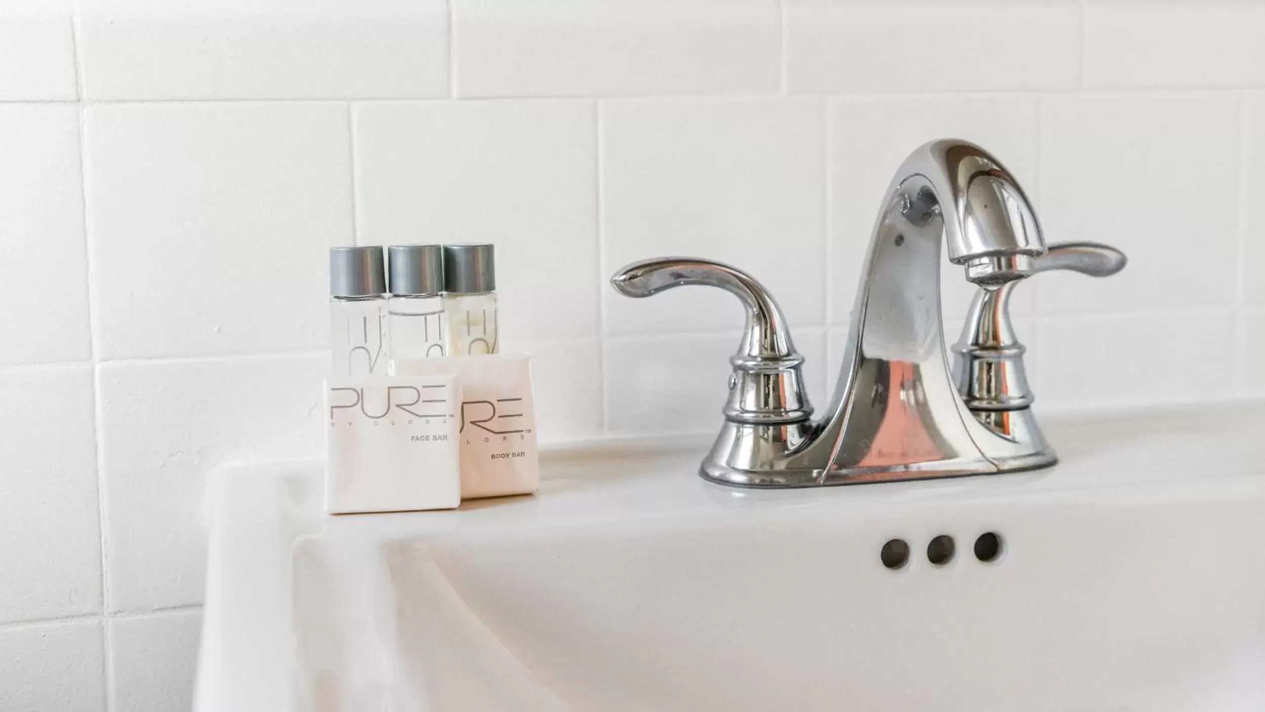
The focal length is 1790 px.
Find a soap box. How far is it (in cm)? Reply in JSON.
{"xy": [491, 420], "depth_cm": 77.3}
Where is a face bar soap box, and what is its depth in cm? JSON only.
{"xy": [391, 441], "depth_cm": 75.0}
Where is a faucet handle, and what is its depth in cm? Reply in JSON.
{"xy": [758, 348], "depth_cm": 79.7}
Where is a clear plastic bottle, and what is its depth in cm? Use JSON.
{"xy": [358, 311], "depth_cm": 78.0}
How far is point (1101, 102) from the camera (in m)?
0.919
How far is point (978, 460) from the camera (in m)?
0.811
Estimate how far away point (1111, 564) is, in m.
0.783
